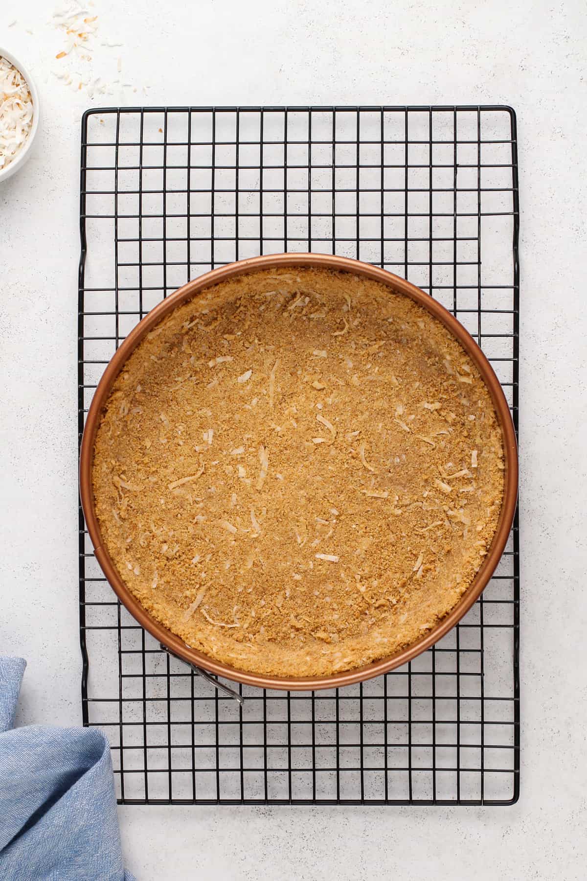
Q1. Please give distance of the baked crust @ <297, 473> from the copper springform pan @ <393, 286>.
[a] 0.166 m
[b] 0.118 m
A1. [b] 0.118 m

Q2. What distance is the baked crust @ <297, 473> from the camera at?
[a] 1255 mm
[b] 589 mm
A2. [b] 589 mm

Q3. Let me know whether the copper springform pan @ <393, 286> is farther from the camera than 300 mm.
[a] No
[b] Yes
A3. [b] Yes

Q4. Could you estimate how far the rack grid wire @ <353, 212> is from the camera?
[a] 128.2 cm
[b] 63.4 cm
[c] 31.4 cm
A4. [b] 63.4 cm

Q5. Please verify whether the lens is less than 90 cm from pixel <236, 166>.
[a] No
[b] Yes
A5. [b] Yes

